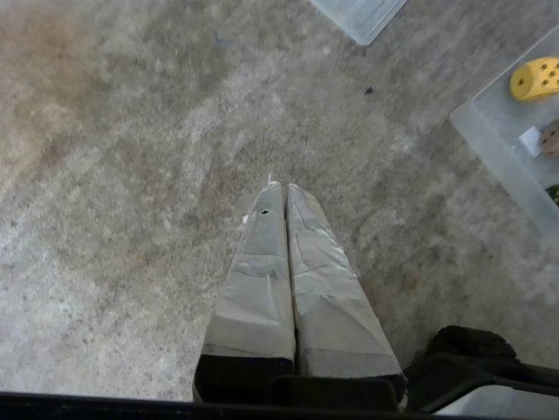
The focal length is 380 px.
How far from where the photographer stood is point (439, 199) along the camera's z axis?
61.1cm

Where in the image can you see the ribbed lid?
[361,14]

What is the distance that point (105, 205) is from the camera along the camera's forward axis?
0.55 metres

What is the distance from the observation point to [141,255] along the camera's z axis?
1.815 ft

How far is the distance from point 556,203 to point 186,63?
59.4cm

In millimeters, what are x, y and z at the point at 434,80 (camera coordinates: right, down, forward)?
(240, -202, 612)

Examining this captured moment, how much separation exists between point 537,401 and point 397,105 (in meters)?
0.42

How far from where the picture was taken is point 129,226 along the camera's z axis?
55.2cm

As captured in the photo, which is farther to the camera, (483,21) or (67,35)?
(483,21)

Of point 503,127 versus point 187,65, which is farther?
point 503,127

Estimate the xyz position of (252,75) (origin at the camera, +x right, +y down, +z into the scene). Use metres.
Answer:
(-0.043, -0.205, 0.578)

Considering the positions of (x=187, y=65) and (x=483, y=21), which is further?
(x=483, y=21)

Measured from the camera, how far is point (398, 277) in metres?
0.60

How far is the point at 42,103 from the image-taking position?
53.9 centimetres

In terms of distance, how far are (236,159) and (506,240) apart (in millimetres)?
445

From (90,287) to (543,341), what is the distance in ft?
2.35

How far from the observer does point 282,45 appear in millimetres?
584

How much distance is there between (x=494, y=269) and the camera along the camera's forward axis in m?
0.62
